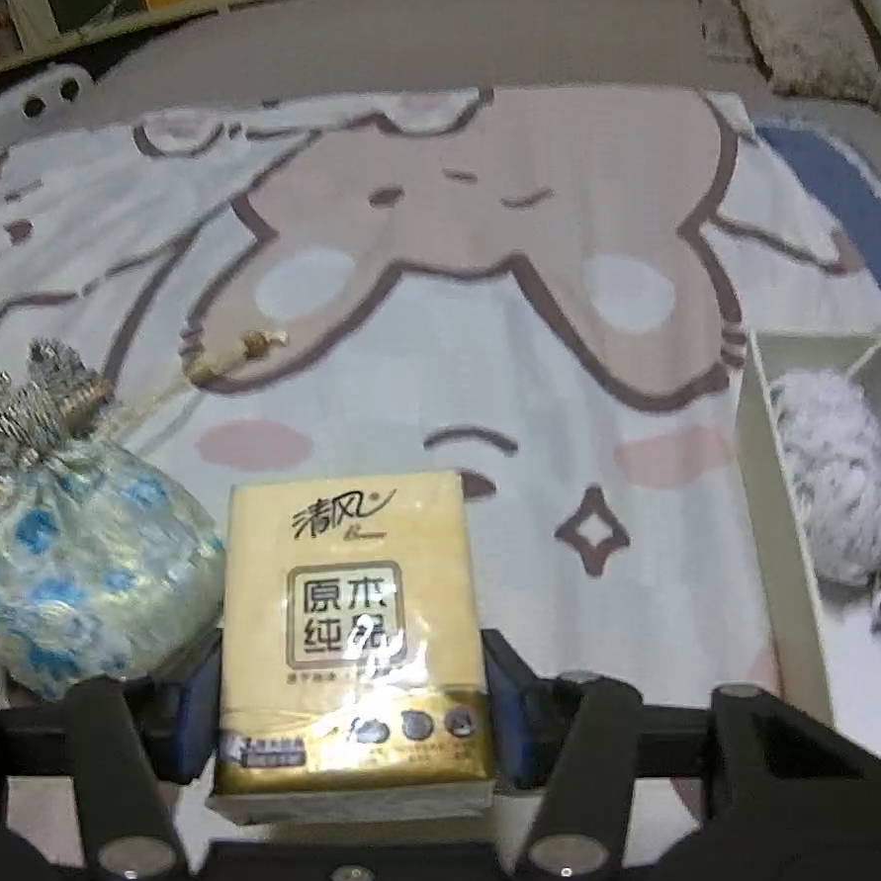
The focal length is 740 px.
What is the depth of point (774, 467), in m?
0.20
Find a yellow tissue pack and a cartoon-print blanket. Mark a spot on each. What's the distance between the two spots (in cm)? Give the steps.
Yellow tissue pack: at (356, 712), depth ≈ 11.6 cm
Cartoon-print blanket: at (510, 288), depth ≈ 34.2 cm
Difference in the image plane ≈ 14.4 cm
Depth difference = 34.2 - 11.6 = 22.6 cm
Total distance = √(difference in the image plane² + depth difference²) = √(14.4² + 22.6²) = 26.8 cm
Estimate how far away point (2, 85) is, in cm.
106.7
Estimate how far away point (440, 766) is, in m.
0.11
